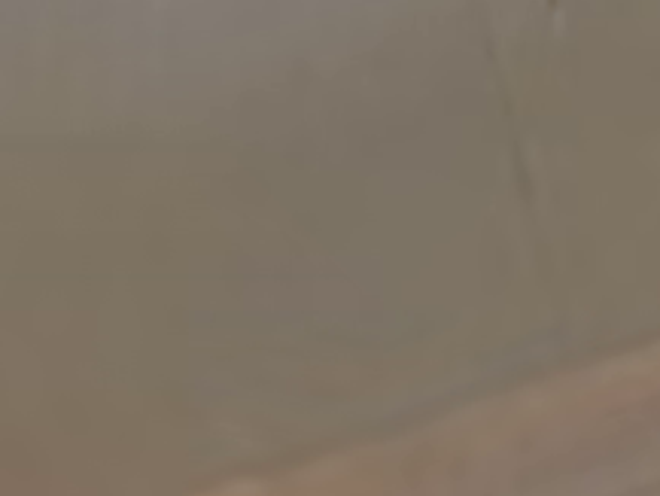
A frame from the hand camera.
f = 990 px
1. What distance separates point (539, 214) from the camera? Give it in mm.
about 631 millimeters
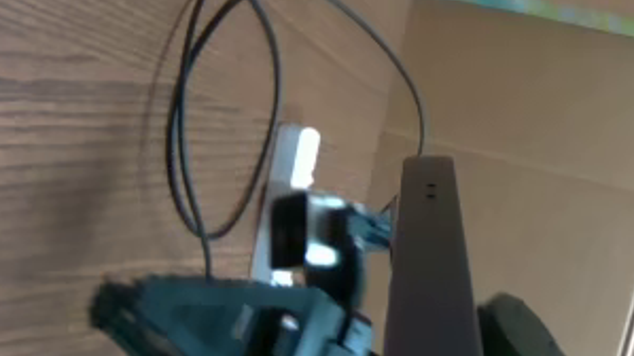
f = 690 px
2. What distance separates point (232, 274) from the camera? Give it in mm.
about 646 millimeters
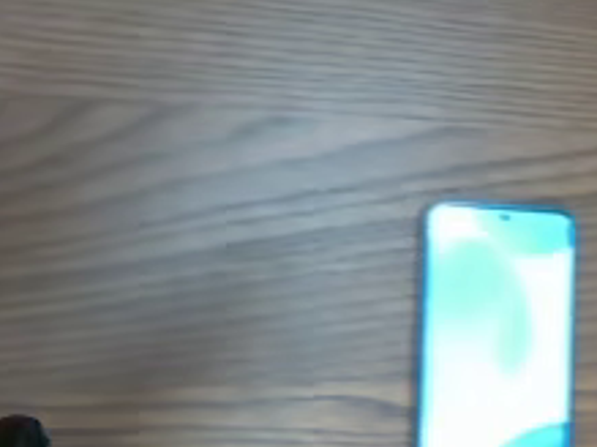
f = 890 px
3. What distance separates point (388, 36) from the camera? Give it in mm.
about 415 millimeters
